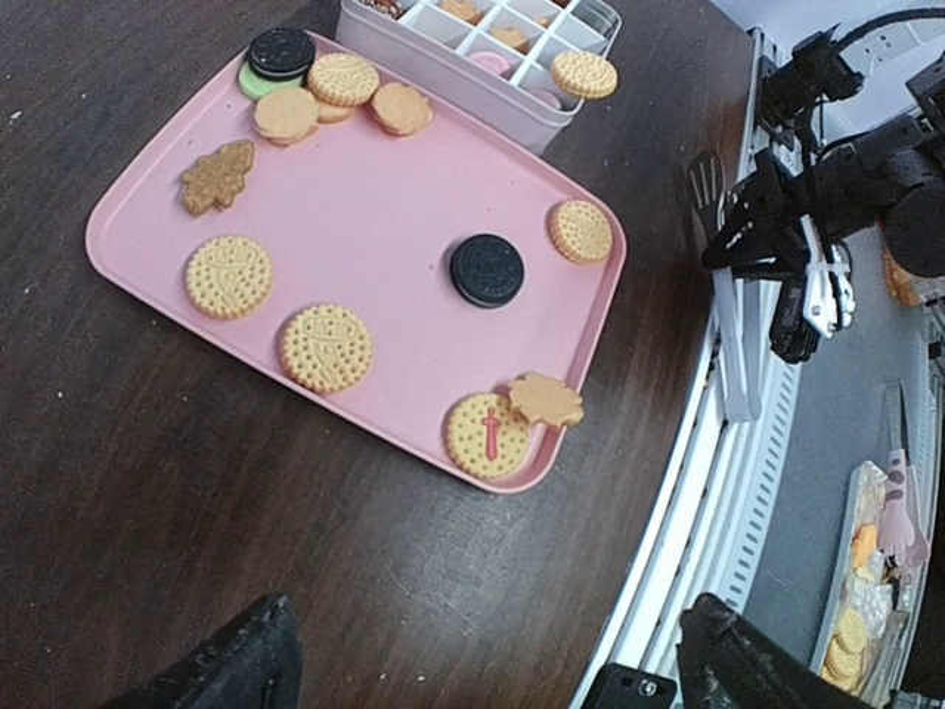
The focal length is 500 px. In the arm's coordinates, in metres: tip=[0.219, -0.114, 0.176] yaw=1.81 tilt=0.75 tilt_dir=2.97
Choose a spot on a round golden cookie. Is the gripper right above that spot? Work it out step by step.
Round golden cookie: at (231, 269)
Where the gripper would land: (378, 544)
Offset right in the image ≈ -0.091 m
Offset up in the image ≈ 0.137 m
Image right, in the arm's axes = (cos(yaw), sin(yaw)) = (cos(1.81), sin(1.81)) = (-0.237, 0.972)
Image up, in the arm's axes = (-sin(yaw), cos(yaw)) = (-0.972, -0.237)
Move = offset right × image right + offset up × image up = -0.091 × (-0.237, 0.972) + 0.137 × (-0.972, -0.237) = (-0.112, -0.121) m
Target = tip + move = (0.219, -0.114) + (-0.112, -0.121) = (0.107, -0.235) m
Distance to move = √((-0.112)² + (-0.121)²) = 0.165 m
Lined up (within 0.02 m)? 0.165 ≥ 0.02, so no
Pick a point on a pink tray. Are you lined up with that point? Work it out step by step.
Pink tray: at (356, 210)
Where the gripper would land: (378, 544)
Offset right in the image ≈ -0.026 m
Offset up in the image ≈ 0.190 m
Image right, in the arm's axes = (cos(yaw), sin(yaw)) = (cos(1.81), sin(1.81)) = (-0.237, 0.972)
Image up, in the arm's axes = (-sin(yaw), cos(yaw)) = (-0.972, -0.237)
Move = offset right × image right + offset up × image up = -0.026 × (-0.237, 0.972) + 0.190 × (-0.972, -0.237) = (-0.179, -0.070) m
Target = tip + move = (0.219, -0.114) + (-0.179, -0.070) = (0.040, -0.184) m
Distance to move = √((-0.179)² + (-0.070)²) = 0.192 m
Lined up (within 0.02 m)? 0.192 ≥ 0.02, so no
